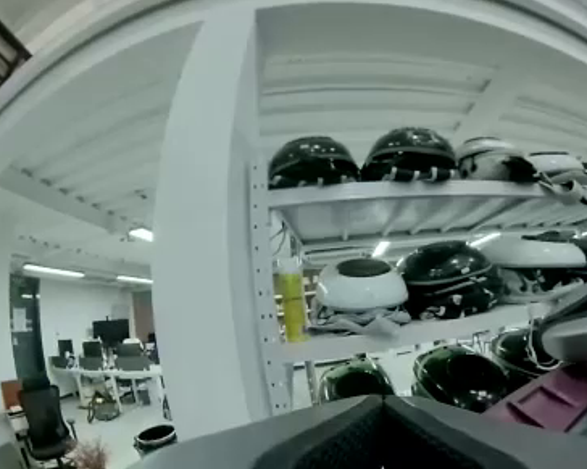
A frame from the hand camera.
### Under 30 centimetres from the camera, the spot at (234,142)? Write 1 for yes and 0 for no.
0

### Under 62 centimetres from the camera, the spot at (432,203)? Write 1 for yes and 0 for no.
0

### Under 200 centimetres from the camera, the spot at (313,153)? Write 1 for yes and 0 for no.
1

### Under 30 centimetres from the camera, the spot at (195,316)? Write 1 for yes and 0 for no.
0

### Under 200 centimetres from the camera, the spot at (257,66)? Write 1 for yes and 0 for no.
1

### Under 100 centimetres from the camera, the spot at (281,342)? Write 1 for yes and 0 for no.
1

